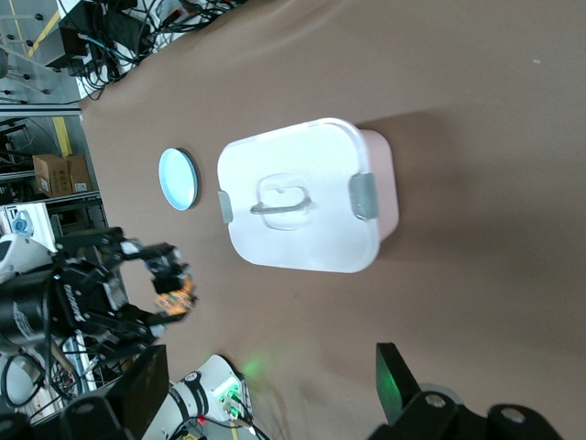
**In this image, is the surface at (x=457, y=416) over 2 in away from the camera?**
yes

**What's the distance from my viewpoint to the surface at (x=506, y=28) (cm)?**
It's 47.3 cm away.

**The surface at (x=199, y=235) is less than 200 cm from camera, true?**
yes

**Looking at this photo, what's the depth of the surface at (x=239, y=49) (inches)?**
I'd say 31.1 in.

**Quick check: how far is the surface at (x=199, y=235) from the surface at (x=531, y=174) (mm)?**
They're about 860 mm apart.

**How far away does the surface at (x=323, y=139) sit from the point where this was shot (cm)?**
Approximately 51.7 cm.

